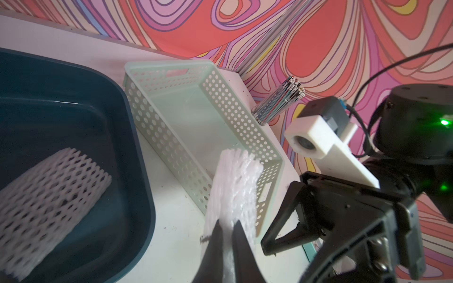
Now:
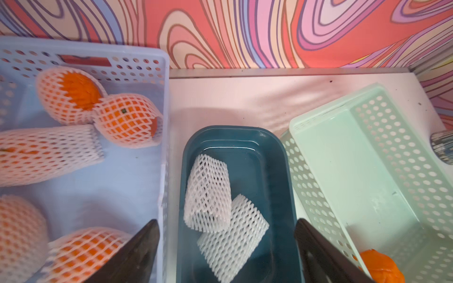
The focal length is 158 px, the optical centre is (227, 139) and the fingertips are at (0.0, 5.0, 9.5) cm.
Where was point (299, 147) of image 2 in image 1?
[140, 91]
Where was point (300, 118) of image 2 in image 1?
[137, 64]
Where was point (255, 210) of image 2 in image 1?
[82, 158]
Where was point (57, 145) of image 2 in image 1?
out of view
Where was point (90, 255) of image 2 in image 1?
out of view
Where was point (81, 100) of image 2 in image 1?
out of view
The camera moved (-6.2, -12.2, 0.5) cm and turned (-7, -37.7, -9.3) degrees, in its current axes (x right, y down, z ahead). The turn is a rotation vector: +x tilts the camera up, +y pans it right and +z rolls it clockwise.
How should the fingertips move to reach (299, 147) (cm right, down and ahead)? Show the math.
Match in image 1: (140, 91)
Lens distortion: small
With the camera's turn undone = (140, 91) rotated by (7, 37.7, 9.3) degrees = (260, 70)
Parallax in y = 70 - 147 = -77 px
Pixels from centre = 70 - 139 = -69 px
Depth = (focal length * move down - pixels from centre * move ahead) / parallax = (158 * (-12.2) - (-69) * 0.5) / (-77) = (-1927.6 - (-34.5)) / (-77) = -1893.1 / (-77) = 24.6 cm
Right of the camera = (x - centre x) * depth / focal length = (299 - 227) * 24.6 / 158 = 11.2 cm
Down from the camera = (y - centre y) * depth / focal length = (147 - 139) * 24.6 / 158 = 1.2 cm
From the fingertips = (right, down, depth) - fingertips = (11.2, 1.2, 24.6) - (0.0, 5.0, 9.5) = (11.2, -3.8, 15.1) cm
Would closing now pinch that exact spot? no
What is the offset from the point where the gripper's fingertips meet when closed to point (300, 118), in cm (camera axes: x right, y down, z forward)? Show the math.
Match in image 1: (137, 64)
Lens distortion: small
With the camera's turn undone = (137, 64) rotated by (7, 37.7, 9.3) degrees = (261, 43)
Parallax in y = 43 - 118 = -75 px
Pixels from centre = 43 - 139 = -96 px
Depth = (focal length * move down - pixels from centre * move ahead) / parallax = (158 * (-12.2) - (-96) * 0.5) / (-75) = (-1927.6 - (-48)) / (-75) = -1879.6 / (-75) = 25.1 cm
Right of the camera ~ 11.6 cm
Down from the camera ~ -3.0 cm
From the fingertips = (right, down, depth) - fingertips = (11.6, -3.0, 25.1) - (0.0, 5.0, 9.5) = (11.6, -8.0, 15.6) cm
Would closing now pinch that exact spot? no
